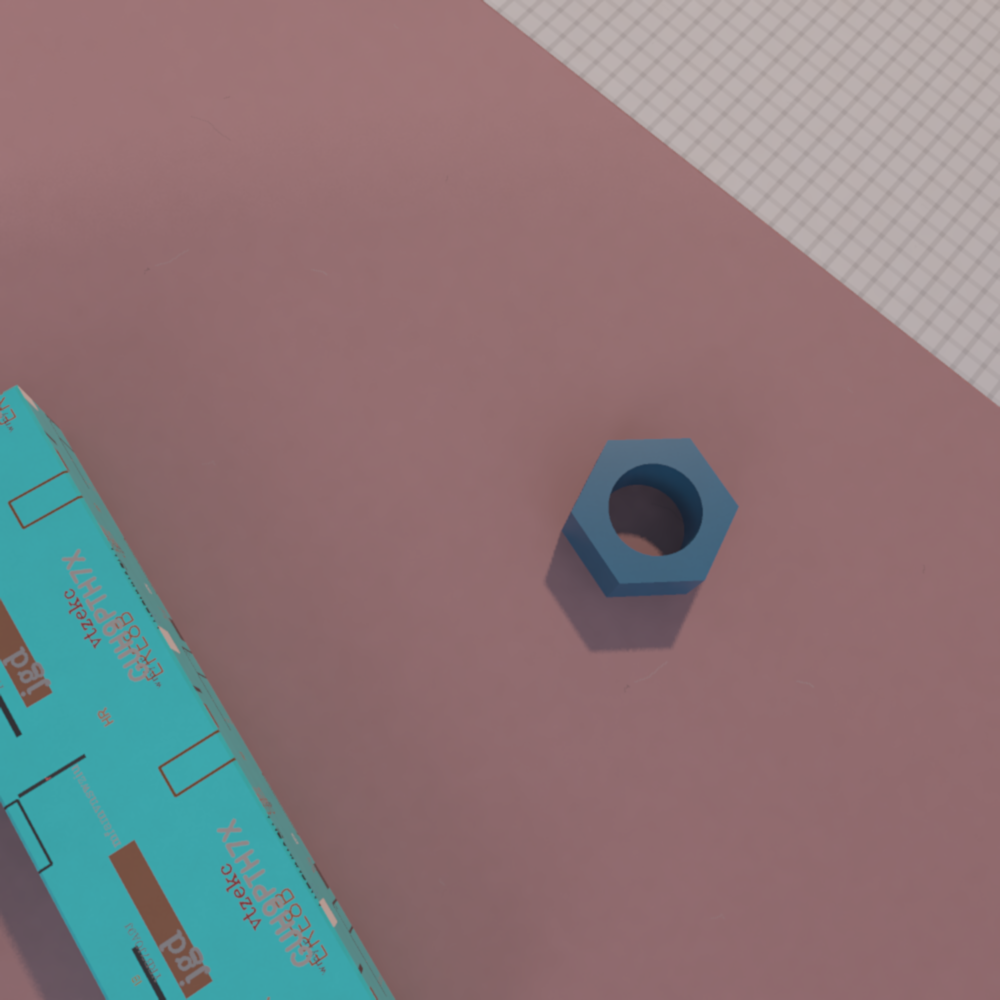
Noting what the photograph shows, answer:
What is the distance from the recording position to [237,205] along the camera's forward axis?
0.315 metres

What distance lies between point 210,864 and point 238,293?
0.158 metres

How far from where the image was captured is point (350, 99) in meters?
0.327

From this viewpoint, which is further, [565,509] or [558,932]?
[565,509]

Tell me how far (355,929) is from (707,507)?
5.46 inches

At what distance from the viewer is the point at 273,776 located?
10.75 inches

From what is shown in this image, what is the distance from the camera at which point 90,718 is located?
0.790ft

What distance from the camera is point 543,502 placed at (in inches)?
11.72

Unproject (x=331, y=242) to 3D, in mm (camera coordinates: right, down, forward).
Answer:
(-49, -76, 314)

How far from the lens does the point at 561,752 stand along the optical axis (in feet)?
0.918

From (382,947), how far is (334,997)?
0.036m

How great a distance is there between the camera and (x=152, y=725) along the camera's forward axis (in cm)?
24.1

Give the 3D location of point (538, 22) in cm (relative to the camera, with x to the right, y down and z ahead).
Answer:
(5.3, -65.6, 146.8)

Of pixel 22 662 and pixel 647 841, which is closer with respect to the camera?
pixel 22 662

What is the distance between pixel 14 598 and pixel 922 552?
23.8cm

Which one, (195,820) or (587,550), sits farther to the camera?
(587,550)

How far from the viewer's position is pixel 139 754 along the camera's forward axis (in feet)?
0.786
